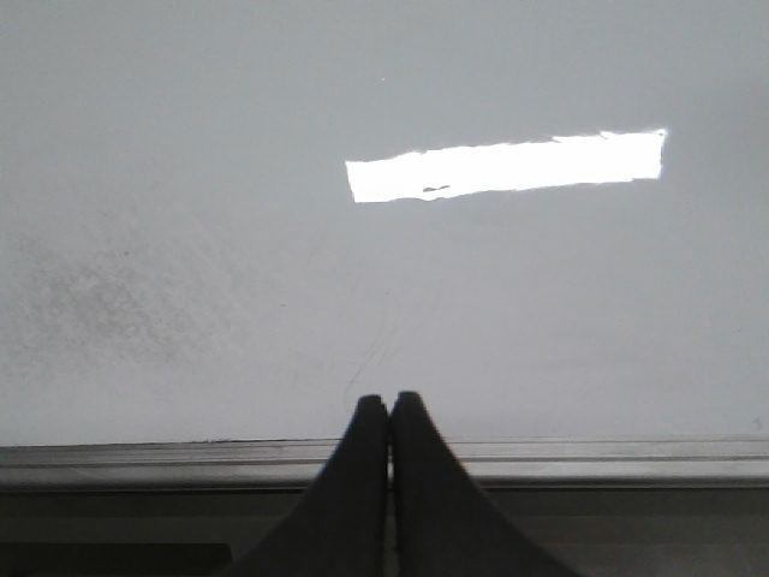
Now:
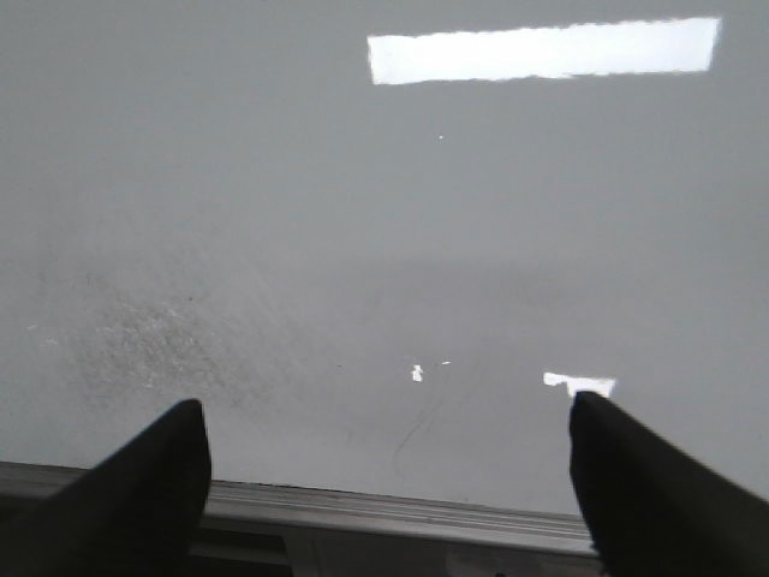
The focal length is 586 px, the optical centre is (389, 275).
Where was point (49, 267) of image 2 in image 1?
out of view
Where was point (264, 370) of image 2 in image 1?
[203, 318]
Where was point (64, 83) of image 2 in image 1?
[16, 66]
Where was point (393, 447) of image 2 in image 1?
[343, 385]
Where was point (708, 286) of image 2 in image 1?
[654, 188]
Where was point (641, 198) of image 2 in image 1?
[577, 115]
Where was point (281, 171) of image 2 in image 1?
[225, 124]
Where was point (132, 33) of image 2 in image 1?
[86, 18]
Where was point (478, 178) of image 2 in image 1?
[419, 112]
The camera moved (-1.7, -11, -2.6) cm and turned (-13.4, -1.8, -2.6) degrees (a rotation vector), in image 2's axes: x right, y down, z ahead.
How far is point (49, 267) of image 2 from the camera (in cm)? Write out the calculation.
In image 1: out of view, so can't triangulate
Depth by eye ≈ 36.9 cm
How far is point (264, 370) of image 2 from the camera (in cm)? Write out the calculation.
In image 1: (203, 318)
Lens distortion: small
Without the rotation = (203, 318) rotated by (13.4, 1.8, 2.6) degrees = (222, 172)
Disparity in y = 172 − 370 = -198 px
Pixels from centre = 172 − 275 = -103 px
Depth = (focal length × move down − pixels from centre × move ahead) / disparity = (586 × (-11) − (-103) × (-2.6)) / (-198) = (-6446 − 267.8) / (-198) = -6713.8 / (-198) = 33.9 cm
